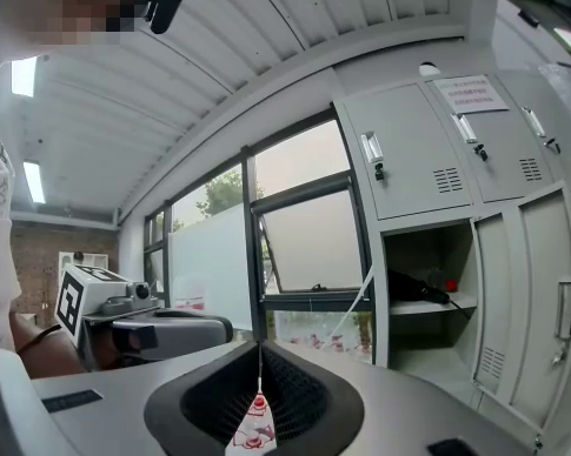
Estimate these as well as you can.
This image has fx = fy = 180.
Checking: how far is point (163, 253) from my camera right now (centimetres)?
Approximately 231.8 cm.
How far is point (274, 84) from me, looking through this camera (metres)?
Approximately 1.236 m.
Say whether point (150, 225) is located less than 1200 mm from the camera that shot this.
No.
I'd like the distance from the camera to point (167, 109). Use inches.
Approximately 55.9 in.
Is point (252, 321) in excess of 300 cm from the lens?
No.
